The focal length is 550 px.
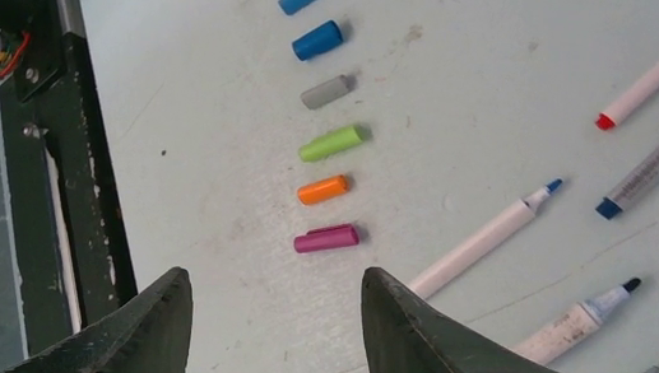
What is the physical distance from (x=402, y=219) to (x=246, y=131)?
0.445 feet

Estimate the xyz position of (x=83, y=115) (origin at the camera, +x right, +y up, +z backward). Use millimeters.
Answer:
(-224, 65, -483)

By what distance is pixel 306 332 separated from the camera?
0.340 meters

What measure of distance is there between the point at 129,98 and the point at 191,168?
104 mm

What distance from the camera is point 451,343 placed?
93 mm

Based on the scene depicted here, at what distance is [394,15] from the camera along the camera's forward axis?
35.6 cm

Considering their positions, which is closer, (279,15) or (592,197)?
(592,197)

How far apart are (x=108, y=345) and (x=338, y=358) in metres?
0.254

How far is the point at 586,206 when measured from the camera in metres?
0.283

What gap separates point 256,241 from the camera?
1.218 ft

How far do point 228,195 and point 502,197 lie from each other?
18.6 cm

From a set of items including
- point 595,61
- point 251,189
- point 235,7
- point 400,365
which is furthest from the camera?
point 235,7

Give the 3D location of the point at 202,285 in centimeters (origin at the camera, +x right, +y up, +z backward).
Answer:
(-9.2, -7.2, -38.6)

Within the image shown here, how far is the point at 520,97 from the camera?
30.9 cm

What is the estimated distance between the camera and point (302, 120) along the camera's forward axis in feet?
1.225

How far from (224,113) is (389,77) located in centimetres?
12.9

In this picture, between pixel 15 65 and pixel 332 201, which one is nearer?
pixel 332 201

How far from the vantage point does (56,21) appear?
520 millimetres

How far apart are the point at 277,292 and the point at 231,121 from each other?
0.132m

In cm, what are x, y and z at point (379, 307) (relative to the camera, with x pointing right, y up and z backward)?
(1.1, -2.7, -12.1)

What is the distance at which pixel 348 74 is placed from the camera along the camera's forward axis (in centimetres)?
36.4

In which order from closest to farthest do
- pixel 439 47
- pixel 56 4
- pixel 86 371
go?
pixel 86 371, pixel 439 47, pixel 56 4

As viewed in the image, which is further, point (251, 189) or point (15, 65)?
point (15, 65)
